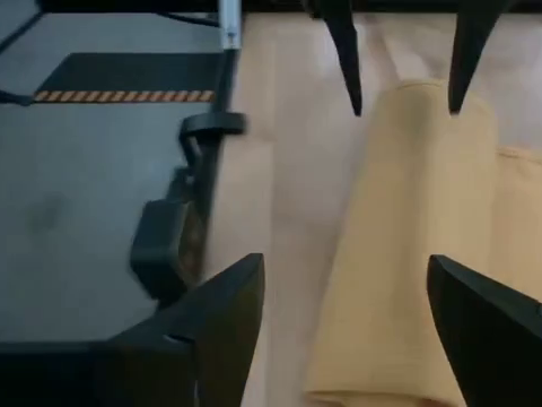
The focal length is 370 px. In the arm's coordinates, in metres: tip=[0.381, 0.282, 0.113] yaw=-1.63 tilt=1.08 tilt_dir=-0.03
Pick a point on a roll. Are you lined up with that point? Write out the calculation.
Roll: pixel (404, 249)
Where the gripper would land if lowered straight down: (345, 384)
Gap right in the picture ≈ 0.036 m
Gap up in the picture ≈ 0.060 m
Picture right, in the arm's axes = (cos(yaw), sin(yaw)) = (cos(-1.63), sin(-1.63)) = (-0.059, -0.998)
Picture up, in the arm's axes = (-sin(yaw), cos(yaw)) = (0.998, -0.059)
Move = gap right · picture right + gap up · picture up = 0.036 · (-0.059, -0.998) + 0.060 · (0.998, -0.059) = (0.058, -0.039) m
New position = tip + move = (0.381, 0.282) + (0.058, -0.039) = (0.439, 0.243) m
Distance to move = √(0.058² + (-0.039)²) = 0.070 m
Lined up (within 0.02 m)? 0.070 ≥ 0.02, so no
